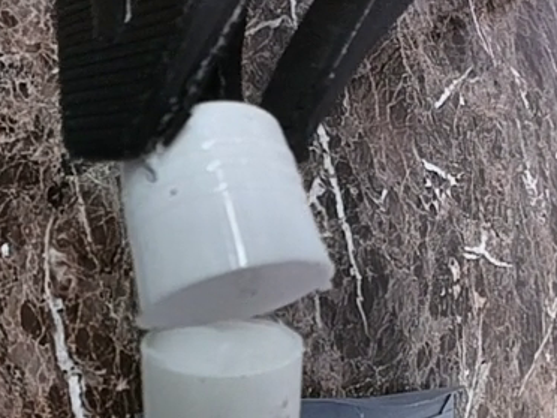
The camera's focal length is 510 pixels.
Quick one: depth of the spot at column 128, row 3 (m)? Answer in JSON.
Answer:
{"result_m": 0.066}
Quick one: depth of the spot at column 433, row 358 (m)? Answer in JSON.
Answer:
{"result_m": 0.322}
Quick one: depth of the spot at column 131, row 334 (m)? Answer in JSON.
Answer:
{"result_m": 0.216}
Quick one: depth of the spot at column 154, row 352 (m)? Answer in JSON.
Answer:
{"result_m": 0.059}
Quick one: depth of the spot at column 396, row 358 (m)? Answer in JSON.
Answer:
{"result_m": 0.302}
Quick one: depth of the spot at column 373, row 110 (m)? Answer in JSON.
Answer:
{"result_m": 0.336}
